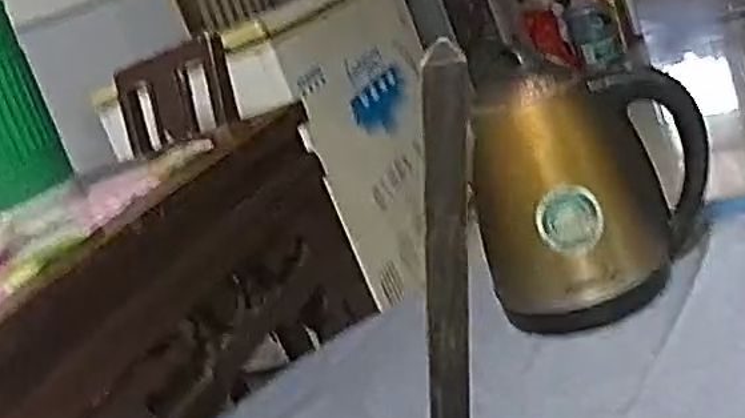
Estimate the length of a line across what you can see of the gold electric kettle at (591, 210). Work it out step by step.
True span ≈ 20.4 cm
Endpoints: (591, 77), (591, 326)
Span in pixels = 326 − 77 = 249 px
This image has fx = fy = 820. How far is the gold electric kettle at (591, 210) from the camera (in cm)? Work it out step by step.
Distance = focal length × true span ÷ span in pixels = 820 × 20.4 ÷ 249 = 67.2 cm
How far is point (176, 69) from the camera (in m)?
1.540
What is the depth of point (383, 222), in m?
2.167
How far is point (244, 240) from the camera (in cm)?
91.2
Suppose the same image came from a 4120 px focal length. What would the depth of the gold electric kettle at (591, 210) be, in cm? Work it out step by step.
Distance = focal length × true span ÷ span in pixels = 4120 × 20.4 ÷ 249 = 337.5 cm
